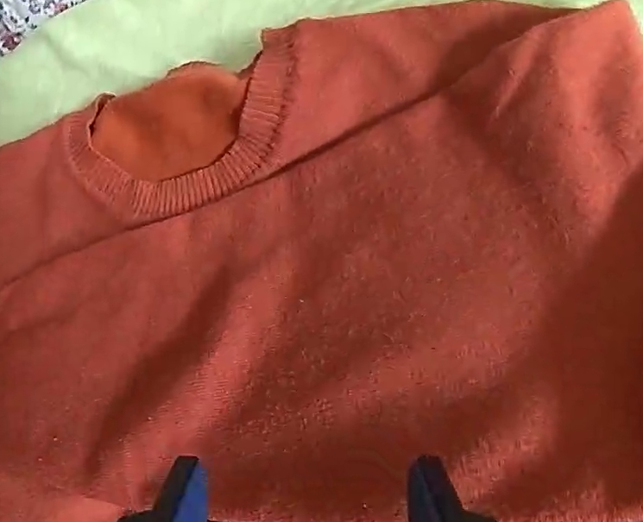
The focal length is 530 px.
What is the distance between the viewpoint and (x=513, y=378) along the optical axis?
16.0 centimetres

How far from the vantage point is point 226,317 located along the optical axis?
0.235 metres

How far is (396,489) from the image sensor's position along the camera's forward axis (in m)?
0.158

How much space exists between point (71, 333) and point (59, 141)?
130 mm

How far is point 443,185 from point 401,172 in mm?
21

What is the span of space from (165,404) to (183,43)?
0.771 feet

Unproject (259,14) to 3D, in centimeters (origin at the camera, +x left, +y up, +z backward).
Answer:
(3.8, 15.9, -31.1)

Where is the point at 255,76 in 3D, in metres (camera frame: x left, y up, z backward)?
(0.033, 0.095, -0.258)

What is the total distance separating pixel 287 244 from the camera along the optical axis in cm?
23.8

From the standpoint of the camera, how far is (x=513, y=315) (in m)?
0.171

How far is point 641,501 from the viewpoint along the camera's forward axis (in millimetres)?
117

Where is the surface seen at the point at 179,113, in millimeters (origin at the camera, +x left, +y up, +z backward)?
(77, 83, -278)

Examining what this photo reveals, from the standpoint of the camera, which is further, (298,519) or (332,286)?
(332,286)

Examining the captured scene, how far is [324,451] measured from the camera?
0.180 m

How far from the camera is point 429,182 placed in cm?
21.4

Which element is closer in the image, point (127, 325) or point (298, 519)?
point (298, 519)

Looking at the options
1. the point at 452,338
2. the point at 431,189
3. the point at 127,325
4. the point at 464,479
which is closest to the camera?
the point at 464,479

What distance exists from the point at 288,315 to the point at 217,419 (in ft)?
0.175

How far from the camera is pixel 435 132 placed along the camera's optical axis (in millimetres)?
222

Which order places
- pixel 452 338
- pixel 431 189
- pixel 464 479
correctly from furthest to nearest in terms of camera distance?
pixel 431 189 > pixel 452 338 > pixel 464 479

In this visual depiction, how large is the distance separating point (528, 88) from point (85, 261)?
0.248 meters

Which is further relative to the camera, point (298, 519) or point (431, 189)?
point (431, 189)

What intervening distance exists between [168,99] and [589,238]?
223mm
